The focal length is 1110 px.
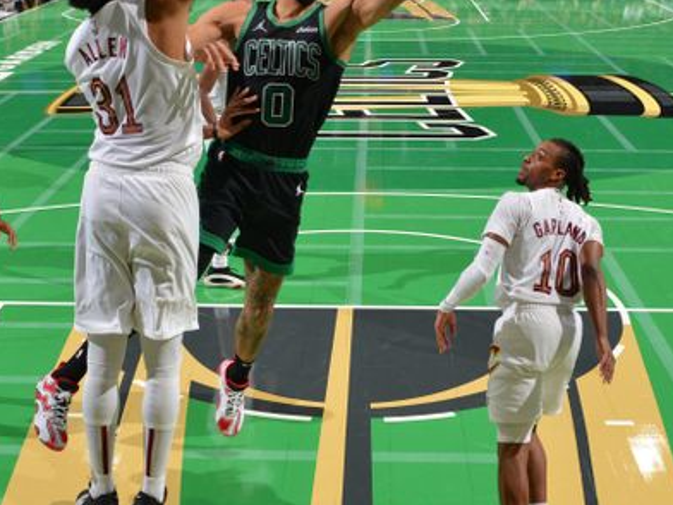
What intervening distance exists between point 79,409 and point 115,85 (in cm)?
262

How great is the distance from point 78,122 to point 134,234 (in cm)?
957

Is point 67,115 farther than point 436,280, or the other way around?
point 67,115

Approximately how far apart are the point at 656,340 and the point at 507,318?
2909mm

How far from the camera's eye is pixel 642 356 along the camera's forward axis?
21.7 feet

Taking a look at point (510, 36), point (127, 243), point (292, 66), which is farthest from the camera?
point (510, 36)

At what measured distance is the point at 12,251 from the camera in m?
8.39

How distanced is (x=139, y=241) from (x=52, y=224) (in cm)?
557

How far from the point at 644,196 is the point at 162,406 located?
22.9 ft

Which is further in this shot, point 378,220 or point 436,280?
point 378,220

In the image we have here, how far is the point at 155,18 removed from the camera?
12.1 ft

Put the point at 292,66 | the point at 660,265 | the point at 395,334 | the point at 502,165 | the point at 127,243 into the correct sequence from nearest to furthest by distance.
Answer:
the point at 127,243, the point at 292,66, the point at 395,334, the point at 660,265, the point at 502,165

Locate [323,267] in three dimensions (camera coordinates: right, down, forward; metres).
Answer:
(-0.10, 0.11, 8.20)

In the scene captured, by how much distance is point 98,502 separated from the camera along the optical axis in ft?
13.3

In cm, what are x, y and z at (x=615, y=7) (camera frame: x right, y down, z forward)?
(603, -530, 2411)

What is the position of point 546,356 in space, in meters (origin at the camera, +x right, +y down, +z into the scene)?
(0.80, 0.39, 4.23)

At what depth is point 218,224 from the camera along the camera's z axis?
208 inches

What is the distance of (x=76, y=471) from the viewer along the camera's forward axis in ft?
17.5

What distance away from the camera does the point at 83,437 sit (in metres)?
5.62

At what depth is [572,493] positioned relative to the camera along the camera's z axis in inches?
203

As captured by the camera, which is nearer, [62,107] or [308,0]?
[308,0]

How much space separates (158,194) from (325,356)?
2.94 meters

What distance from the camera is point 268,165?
535 cm
